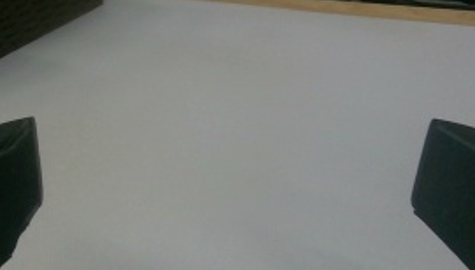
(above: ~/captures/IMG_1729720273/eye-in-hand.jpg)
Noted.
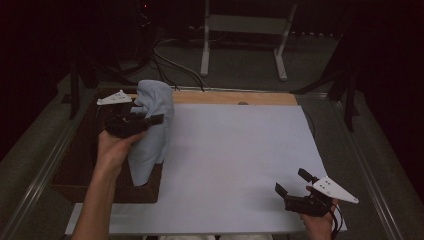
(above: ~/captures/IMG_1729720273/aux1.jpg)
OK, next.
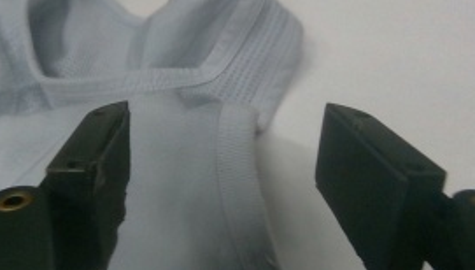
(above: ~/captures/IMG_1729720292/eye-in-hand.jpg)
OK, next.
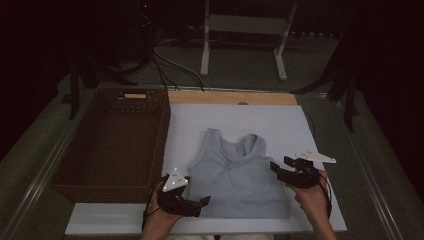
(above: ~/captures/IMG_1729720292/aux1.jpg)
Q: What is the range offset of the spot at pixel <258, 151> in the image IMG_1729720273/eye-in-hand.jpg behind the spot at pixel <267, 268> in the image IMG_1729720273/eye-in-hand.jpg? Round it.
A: 7 centimetres
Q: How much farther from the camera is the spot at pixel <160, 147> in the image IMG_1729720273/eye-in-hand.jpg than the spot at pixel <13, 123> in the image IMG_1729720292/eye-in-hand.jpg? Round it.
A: 6 centimetres
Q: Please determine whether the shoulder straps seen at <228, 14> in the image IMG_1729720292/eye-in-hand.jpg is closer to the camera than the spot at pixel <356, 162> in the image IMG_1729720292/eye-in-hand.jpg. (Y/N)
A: N
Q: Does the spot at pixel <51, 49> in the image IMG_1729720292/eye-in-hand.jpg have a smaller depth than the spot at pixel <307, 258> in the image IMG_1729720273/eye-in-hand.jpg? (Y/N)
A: N
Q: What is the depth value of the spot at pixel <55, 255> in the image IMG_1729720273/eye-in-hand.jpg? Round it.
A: 20 centimetres
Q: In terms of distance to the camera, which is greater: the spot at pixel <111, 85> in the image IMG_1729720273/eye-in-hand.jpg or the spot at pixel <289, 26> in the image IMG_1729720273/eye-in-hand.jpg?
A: the spot at pixel <289, 26> in the image IMG_1729720273/eye-in-hand.jpg
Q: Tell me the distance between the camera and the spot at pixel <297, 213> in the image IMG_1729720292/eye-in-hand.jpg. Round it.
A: 19 centimetres
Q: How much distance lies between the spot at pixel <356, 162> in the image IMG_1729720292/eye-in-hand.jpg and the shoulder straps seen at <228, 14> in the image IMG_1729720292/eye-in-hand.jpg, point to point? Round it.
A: 15 centimetres
